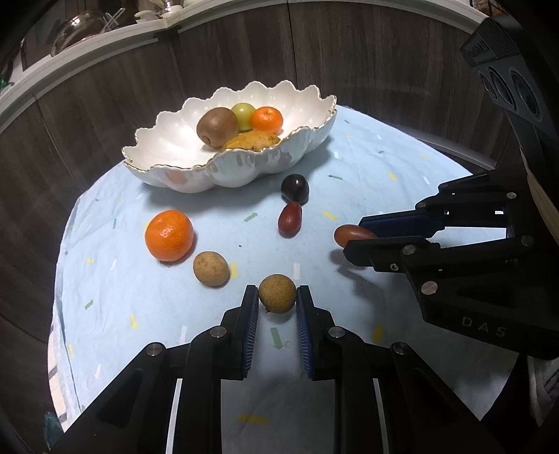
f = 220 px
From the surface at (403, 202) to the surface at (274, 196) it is 0.134 metres.
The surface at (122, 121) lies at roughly 0.391 metres from the camera.
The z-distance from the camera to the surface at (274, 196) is 0.215 metres.
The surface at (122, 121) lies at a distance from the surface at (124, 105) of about 0.045 metres.
